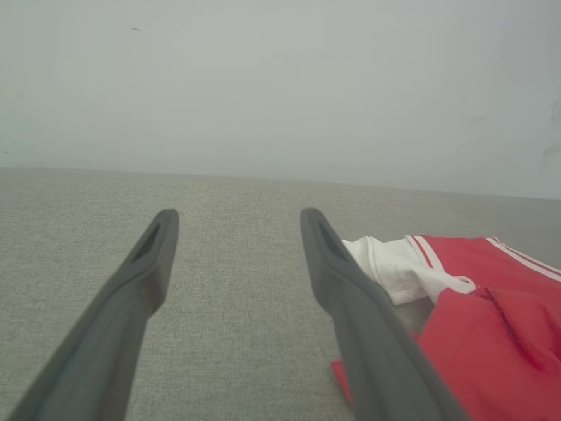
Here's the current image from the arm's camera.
**Compute the depth of the pale wall @ (253, 73) in camera coordinates. (in inches) Roughly is fine. Reply in plain English.**
The pale wall @ (253, 73) sits about 21 inches away.

**what is distance of the surface at (144, 305) to the camera
(in inches) Roughly is fine. Reply in plain English.**
Roughly 3 inches from the viewpoint.

**Depth estimate for the surface at (554, 195), please. (in inches) Roughly is fine. Reply in plain English.**
Depth: 31 inches.

**Roughly how far is the pale wall @ (253, 73) from the surface at (248, 44) in the actual scene in inches? Roughly is fine. Reply in plain English.**
Close to 2 inches.

**Report the depth value at the surface at (348, 209). (in inches) Roughly is fine. Reply in plain English.**
The depth is 15 inches.

